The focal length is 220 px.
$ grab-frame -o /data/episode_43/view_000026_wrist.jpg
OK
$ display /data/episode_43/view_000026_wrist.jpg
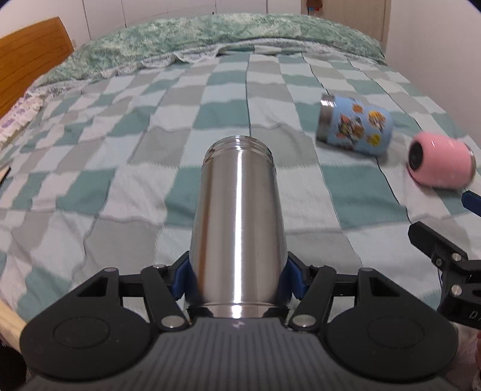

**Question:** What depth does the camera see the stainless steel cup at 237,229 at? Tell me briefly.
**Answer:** Depth: 4.7 inches.

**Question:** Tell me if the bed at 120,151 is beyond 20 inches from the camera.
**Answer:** no

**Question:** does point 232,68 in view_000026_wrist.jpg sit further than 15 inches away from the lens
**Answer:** yes

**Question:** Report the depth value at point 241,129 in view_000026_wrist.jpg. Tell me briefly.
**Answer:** Somewhere near 14.2 inches.

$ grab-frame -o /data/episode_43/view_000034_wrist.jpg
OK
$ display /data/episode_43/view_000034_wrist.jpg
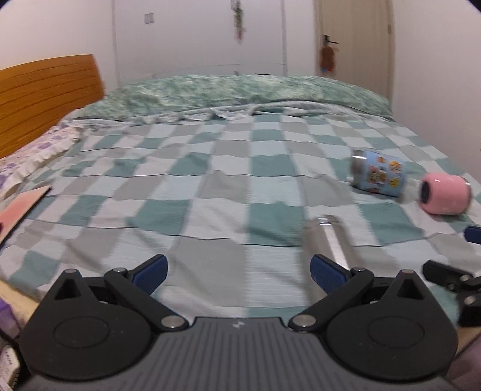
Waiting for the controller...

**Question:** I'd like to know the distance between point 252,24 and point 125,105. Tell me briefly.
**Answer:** Estimated: 57.7 inches.

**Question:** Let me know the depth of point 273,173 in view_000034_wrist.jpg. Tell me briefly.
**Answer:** About 18.6 inches.

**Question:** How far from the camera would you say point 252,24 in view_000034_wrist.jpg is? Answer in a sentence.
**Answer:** The depth is 63.3 inches.

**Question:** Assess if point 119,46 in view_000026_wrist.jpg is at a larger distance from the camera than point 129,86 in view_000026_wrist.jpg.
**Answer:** yes

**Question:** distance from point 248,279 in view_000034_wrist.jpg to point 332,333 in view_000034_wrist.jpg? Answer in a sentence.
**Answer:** It's about 8.0 inches.

